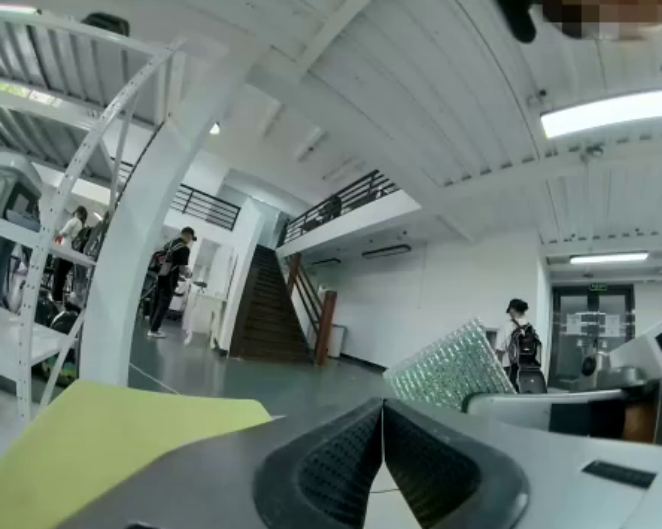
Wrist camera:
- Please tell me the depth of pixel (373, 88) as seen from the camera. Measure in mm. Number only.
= 1703
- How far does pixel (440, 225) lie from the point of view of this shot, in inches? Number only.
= 141
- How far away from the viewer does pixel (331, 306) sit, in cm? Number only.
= 399
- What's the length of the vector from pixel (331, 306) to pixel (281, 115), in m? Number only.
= 4.01
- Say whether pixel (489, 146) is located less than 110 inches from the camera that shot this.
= yes
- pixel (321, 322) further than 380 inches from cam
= no
